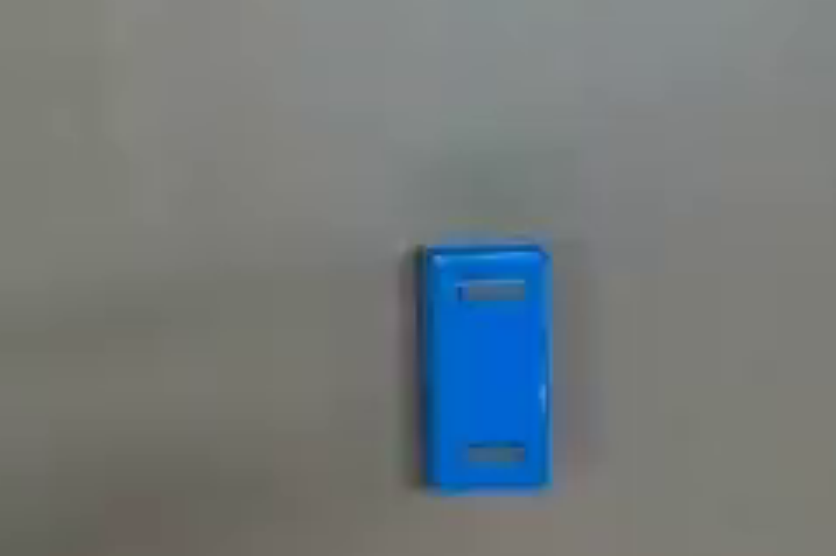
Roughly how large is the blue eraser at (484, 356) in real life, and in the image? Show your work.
Actual size ≈ 10.9 cm
Edges: (484, 243), (484, 487)
Size in the image = 487 - 243 = 244 px
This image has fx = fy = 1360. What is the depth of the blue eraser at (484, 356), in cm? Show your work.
Distance = focal length * actual size / size in the image = 1360 * 10.9 / 244 = 60.8 cm
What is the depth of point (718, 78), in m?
0.617
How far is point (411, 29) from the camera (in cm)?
60.8
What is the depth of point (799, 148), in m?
0.621
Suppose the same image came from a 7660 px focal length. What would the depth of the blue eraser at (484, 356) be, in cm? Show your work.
Distance = focal length * actual size / size in the image = 7660 * 10.9 / 244 = 342.2 cm
